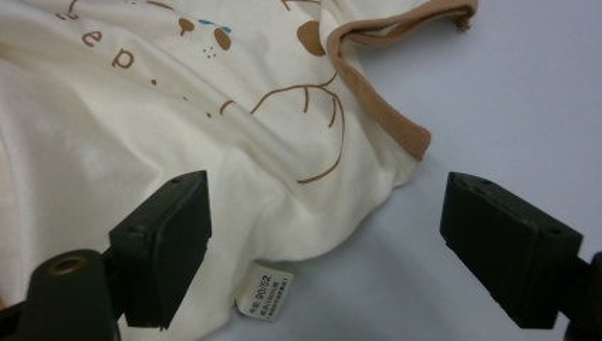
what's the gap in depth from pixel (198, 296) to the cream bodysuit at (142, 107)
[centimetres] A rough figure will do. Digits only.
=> 3
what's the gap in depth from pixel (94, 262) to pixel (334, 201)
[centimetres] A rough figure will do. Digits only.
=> 6
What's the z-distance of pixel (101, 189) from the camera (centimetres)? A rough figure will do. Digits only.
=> 12
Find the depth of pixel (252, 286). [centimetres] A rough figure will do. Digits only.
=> 12
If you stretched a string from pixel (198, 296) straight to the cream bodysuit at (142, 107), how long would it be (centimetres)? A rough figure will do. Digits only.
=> 9
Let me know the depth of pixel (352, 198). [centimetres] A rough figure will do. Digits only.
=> 12
